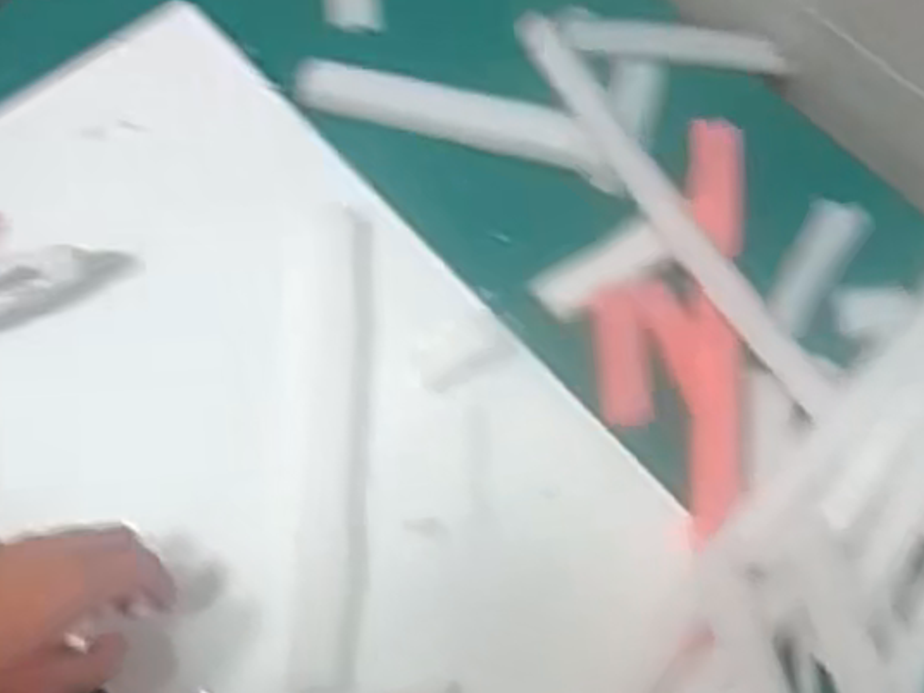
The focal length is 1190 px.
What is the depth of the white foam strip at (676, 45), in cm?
88.2
